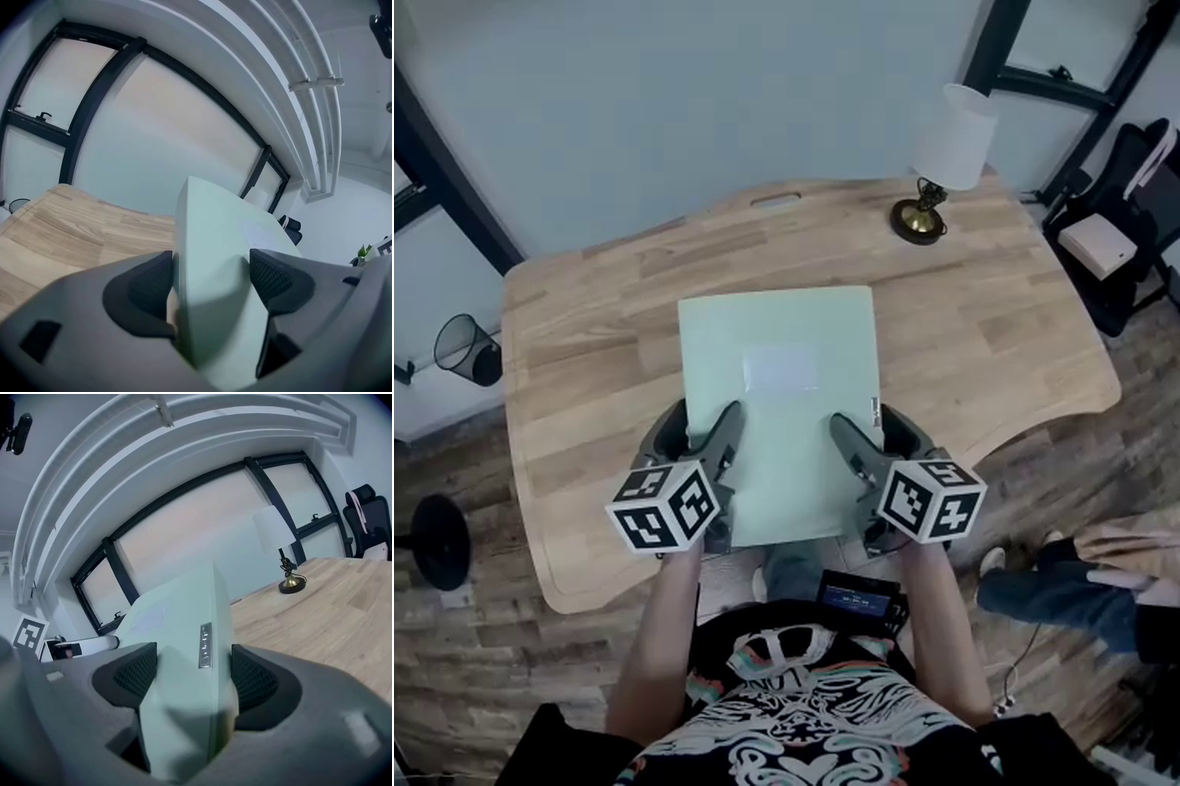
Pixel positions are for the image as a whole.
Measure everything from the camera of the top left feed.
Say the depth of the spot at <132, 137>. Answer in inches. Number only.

29.7

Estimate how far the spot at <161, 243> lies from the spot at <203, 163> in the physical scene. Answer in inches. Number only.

31.6

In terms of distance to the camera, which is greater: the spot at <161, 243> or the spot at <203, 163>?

spot at <203, 163>

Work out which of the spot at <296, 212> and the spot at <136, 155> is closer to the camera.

spot at <136, 155>

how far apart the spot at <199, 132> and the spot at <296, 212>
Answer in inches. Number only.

95.1

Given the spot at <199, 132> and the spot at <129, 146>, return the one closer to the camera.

spot at <129, 146>

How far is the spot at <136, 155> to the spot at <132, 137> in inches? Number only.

5.4

